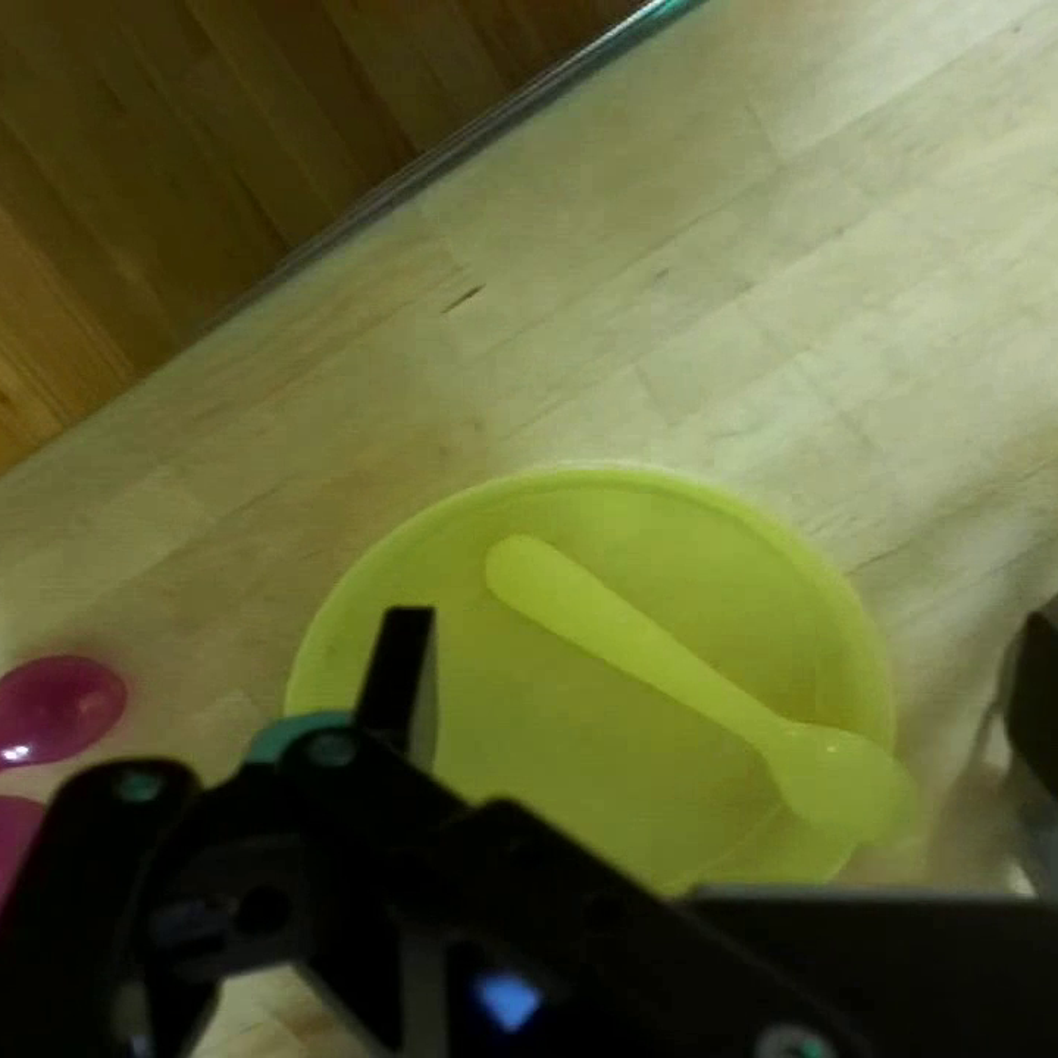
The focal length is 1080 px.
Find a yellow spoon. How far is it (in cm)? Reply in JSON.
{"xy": [660, 659], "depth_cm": 33.5}
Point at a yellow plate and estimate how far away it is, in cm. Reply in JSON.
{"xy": [562, 720], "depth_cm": 34.5}
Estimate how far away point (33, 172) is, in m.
1.111
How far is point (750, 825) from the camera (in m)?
0.360
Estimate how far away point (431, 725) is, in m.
0.146
